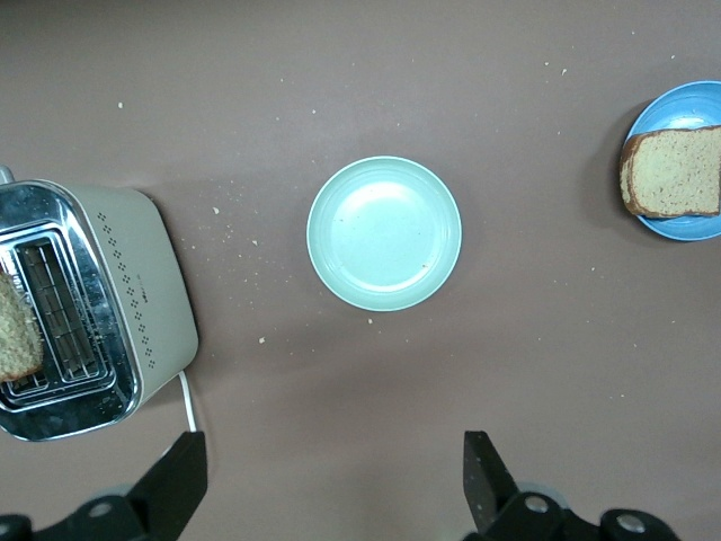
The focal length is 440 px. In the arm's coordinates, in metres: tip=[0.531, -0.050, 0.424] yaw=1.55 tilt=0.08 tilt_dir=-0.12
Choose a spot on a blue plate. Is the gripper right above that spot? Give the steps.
Blue plate: at (384, 220)
Spot straight below the gripper: (359, 268)
Offset right in the picture: about 0.035 m
Offset up in the picture: about 0.063 m
Picture right, in the arm's axes = (cos(yaw), sin(yaw)) = (cos(1.55), sin(1.55)) = (0.021, 1.000)
Picture up, in the arm's axes = (-sin(yaw), cos(yaw)) = (-1.000, 0.021)
Move = offset right * picture right + offset up * picture up = 0.035 * (0.021, 1.000) + 0.063 * (-1.000, 0.021) = (-0.062, 0.036) m
Goal = tip + move = (0.531, -0.050) + (-0.062, 0.036) = (0.469, -0.014) m
Length of the move = sqrt((-0.062)^2 + 0.036^2) = 0.072 m
Lined up (within 0.02 m)? 0.072 >= 0.02, so no
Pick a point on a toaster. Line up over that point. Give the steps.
Toaster: at (88, 256)
Spot straight below the gripper: (359, 268)
Offset right in the picture: about -0.248 m
Offset up in the picture: about 0.043 m
Picture right, in the arm's axes = (cos(yaw), sin(yaw)) = (cos(1.55), sin(1.55)) = (0.021, 1.000)
Picture up, in the arm's axes = (-sin(yaw), cos(yaw)) = (-1.000, 0.021)
Move = offset right * picture right + offset up * picture up = -0.248 * (0.021, 1.000) + 0.043 * (-1.000, 0.021) = (-0.048, -0.247) m
Goal = tip + move = (0.531, -0.050) + (-0.048, -0.247) = (0.483, -0.297) m
Length of the move = sqrt((-0.048)^2 + (-0.247)^2) = 0.252 m
Lined up before the move (within 0.02 m)? 0.252 >= 0.02, so no
